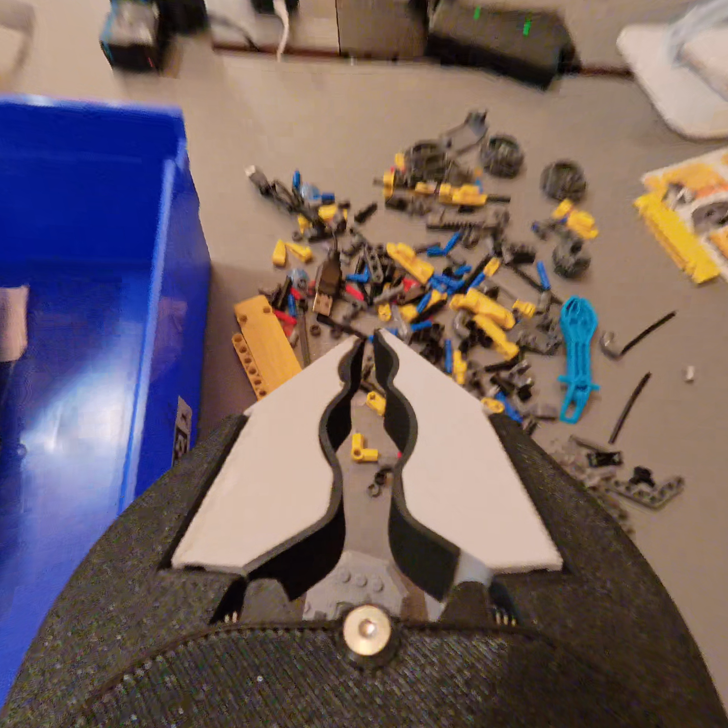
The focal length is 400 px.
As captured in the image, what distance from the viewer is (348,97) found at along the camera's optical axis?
1.205 feet

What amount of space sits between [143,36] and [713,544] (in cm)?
55.4

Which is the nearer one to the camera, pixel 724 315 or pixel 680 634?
pixel 680 634

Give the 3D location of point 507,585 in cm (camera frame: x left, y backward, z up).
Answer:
(-2.2, -5.9, -3.4)

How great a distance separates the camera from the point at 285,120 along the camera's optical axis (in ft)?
1.15

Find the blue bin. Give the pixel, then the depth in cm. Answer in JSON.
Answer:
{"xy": [56, 266], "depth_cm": 27.1}

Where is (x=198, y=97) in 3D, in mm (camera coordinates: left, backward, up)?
(140, -351, 226)

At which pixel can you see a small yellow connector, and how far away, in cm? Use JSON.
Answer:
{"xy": [363, 450], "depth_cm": 23.3}

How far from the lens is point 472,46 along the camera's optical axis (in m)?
0.39

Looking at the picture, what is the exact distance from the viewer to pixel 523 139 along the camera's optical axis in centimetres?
36.7

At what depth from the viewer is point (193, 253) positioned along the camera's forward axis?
226mm

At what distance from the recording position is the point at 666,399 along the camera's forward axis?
0.27 meters

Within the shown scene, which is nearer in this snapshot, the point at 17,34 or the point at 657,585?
the point at 657,585

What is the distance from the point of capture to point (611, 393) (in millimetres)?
271

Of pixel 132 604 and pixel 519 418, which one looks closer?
pixel 132 604

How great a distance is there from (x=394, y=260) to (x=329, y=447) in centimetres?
22.9

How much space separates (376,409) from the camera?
0.25 m

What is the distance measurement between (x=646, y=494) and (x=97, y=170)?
36.8 cm

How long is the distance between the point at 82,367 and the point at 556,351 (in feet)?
1.01
